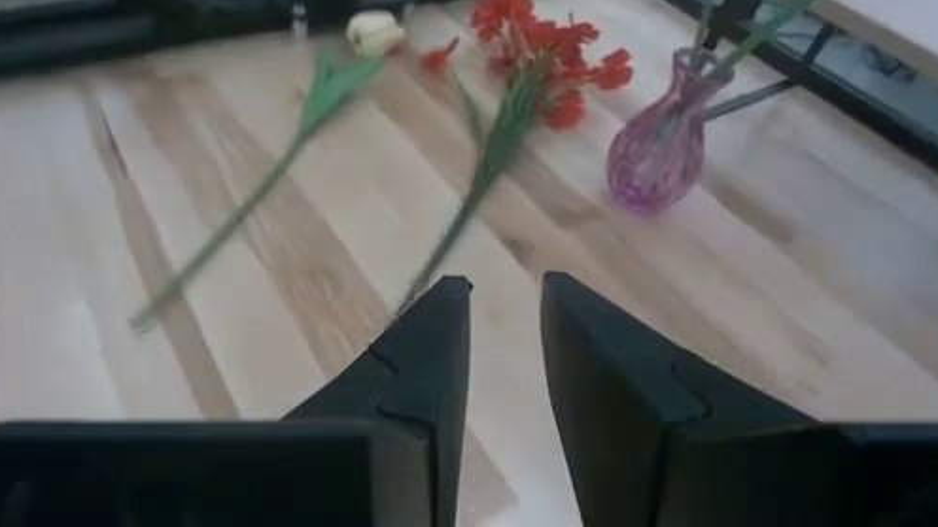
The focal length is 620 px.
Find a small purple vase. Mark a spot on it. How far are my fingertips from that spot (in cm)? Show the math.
Where the fingertips would meet: pixel (505, 294), depth ~ 10.9 cm
Small purple vase: pixel (657, 150), depth ~ 39.4 cm
Ahead = object depth - fingertip depth = 39.4 - 10.9 = 28.5 cm
Right of the fingertips ~ 12.5 cm
Down from the fingertips ~ -4.4 cm
Distance = sqrt(ahead**2 + right**2 + down**2) = sqrt(28.5**2 + 12.5**2 + (-4.4)**2) = 31.4 cm
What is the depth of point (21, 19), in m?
0.444
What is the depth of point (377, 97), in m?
0.474
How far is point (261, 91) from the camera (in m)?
0.457
